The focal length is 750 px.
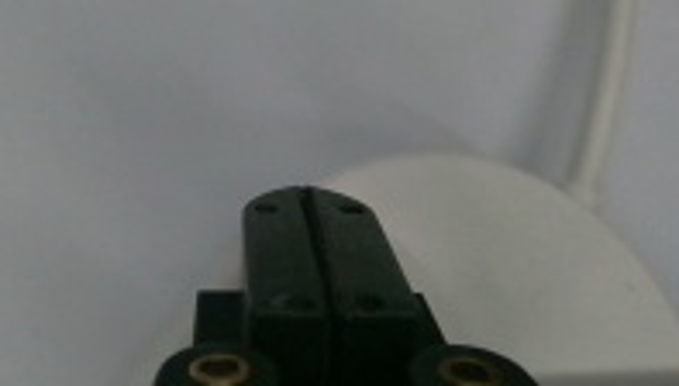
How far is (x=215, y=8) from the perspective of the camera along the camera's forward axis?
163mm

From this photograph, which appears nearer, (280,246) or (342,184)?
(280,246)

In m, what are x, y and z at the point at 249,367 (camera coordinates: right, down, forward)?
(-0.009, 0.017, 0.073)

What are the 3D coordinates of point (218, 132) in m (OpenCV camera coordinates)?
(-0.026, -0.013, 0.156)

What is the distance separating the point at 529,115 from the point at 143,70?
94 millimetres

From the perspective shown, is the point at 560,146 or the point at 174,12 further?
the point at 560,146

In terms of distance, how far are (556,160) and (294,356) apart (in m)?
0.13

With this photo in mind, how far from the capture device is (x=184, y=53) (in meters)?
0.16

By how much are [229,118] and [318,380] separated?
8.9 cm

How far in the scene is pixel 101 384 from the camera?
134 mm

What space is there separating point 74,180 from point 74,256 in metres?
0.01

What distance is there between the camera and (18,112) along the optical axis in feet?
0.46

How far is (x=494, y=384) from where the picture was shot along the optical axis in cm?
7.4

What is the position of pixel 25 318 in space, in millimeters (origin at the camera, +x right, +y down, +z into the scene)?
(-58, 23, 131)

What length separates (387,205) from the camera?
5.32 inches

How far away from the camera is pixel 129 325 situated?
0.455ft

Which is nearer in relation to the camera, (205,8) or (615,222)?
(205,8)

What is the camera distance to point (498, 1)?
0.643ft

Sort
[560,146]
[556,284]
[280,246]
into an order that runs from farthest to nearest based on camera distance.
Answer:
[560,146] > [556,284] > [280,246]

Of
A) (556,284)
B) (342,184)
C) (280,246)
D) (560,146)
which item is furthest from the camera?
(560,146)

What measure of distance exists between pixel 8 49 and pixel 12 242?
0.130ft

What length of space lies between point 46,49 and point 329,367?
0.10 metres

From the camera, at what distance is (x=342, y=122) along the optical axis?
16.8 cm
